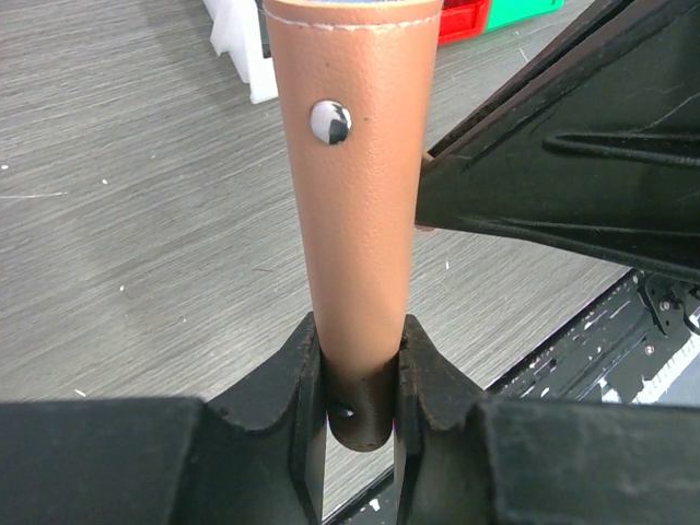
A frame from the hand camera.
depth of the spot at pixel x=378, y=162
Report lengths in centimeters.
7.3 cm
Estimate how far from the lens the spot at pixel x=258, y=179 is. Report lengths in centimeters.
36.4 cm
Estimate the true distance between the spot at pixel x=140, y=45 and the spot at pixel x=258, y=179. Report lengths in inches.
4.9 in
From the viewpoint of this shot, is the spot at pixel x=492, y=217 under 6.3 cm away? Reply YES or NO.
NO
